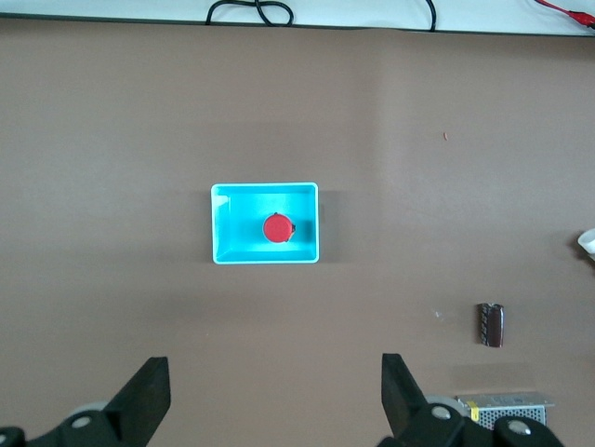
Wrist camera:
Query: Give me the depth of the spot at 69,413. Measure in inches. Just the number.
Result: 22.4
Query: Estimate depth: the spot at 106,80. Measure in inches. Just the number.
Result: 21.7
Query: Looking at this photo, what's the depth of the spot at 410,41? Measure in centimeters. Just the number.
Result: 54.5
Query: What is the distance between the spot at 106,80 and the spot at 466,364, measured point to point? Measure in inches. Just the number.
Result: 28.1
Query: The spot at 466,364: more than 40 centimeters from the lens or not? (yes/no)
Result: Yes
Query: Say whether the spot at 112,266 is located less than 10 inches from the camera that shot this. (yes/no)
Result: No
